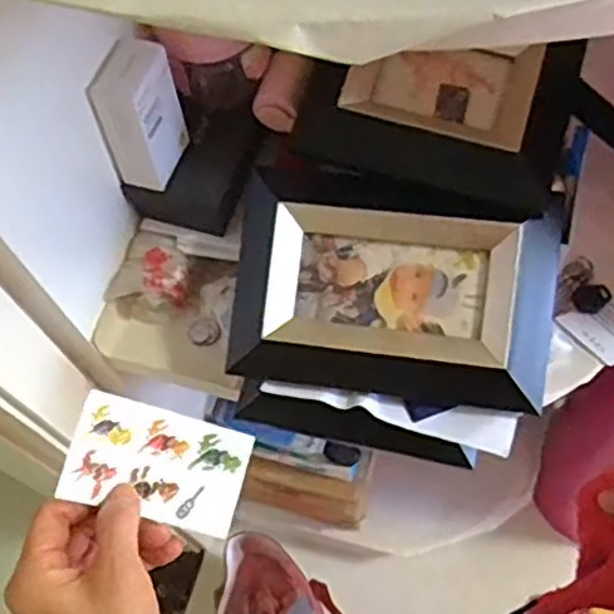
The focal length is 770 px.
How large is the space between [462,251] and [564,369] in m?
0.14

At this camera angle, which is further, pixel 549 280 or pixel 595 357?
pixel 595 357

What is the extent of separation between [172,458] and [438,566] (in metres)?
1.05

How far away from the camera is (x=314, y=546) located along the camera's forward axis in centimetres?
134.8

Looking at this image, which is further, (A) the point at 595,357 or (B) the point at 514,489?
(B) the point at 514,489

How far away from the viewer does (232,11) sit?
0.29 m

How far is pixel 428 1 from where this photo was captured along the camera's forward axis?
0.931ft

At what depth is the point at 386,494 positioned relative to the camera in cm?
132.2

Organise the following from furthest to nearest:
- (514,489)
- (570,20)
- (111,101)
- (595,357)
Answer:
(514,489)
(595,357)
(111,101)
(570,20)

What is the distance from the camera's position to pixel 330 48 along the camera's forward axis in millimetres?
285

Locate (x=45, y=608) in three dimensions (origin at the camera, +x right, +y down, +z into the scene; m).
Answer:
(-0.117, 0.136, 0.347)

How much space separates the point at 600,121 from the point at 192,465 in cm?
45.0

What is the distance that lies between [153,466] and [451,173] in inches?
13.15

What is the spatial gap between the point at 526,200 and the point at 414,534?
869 mm

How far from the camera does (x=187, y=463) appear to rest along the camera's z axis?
412 mm

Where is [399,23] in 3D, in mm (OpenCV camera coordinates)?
(34, -103, 282)

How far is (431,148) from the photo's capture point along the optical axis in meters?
0.60

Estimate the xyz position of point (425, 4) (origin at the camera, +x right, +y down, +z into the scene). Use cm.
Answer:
(4.3, -11.0, 28.3)

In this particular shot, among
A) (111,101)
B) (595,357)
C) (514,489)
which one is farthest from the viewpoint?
(514,489)

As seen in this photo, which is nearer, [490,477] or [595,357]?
[595,357]

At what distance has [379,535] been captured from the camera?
1308mm

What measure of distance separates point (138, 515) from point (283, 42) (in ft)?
0.80

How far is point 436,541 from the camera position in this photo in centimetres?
130.6
